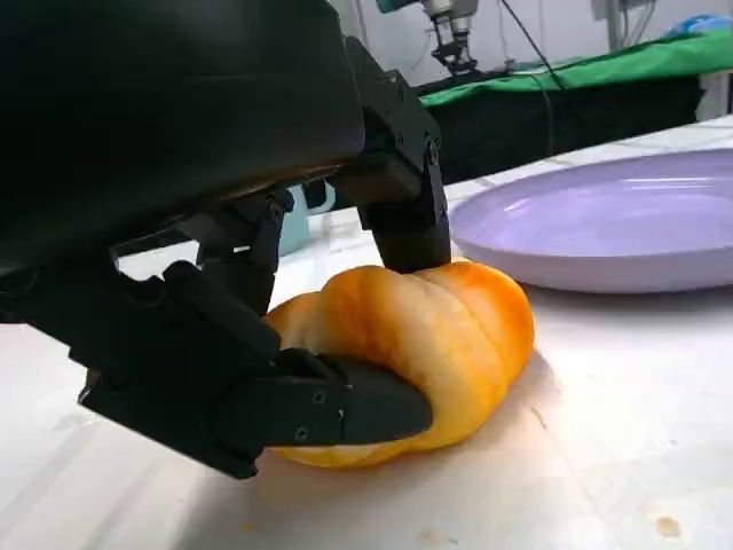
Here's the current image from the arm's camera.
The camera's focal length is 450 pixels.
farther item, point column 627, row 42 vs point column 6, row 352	Point column 627, row 42.
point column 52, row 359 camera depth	28.4 cm.
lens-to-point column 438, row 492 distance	12.1 cm.
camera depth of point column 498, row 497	11.4 cm.
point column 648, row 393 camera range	13.7 cm.
